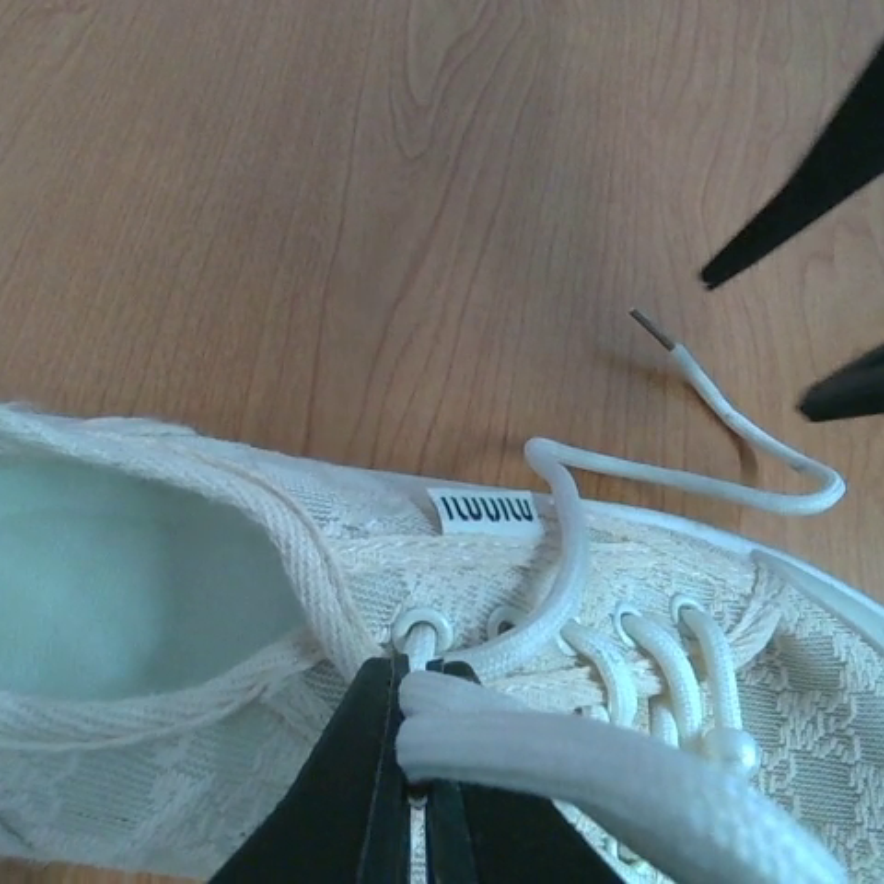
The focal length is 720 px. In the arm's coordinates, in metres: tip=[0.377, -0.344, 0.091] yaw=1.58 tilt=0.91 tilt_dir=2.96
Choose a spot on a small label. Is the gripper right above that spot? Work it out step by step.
Small label: pixel (503, 514)
Spot straight below the gripper: (418, 705)
Offset right in the image ≈ 0.019 m
Offset up in the image ≈ 0.034 m
Image right, in the arm's axes = (cos(yaw), sin(yaw)) = (cos(1.58), sin(1.58)) = (-0.009, 1.000)
Image up, in the arm's axes = (-sin(yaw), cos(yaw)) = (-1.000, -0.009)
Move = offset right × image right + offset up × image up = 0.019 × (-0.009, 1.000) + 0.034 × (-1.000, -0.009) = (-0.034, 0.019) m
Goal = tip + move = (0.377, -0.344) + (-0.034, 0.019) = (0.343, -0.325) m
Length of the move = √((-0.034)² + 0.019²) = 0.039 m
Lined up (within 0.02 m)? 0.039 ≥ 0.02, so no
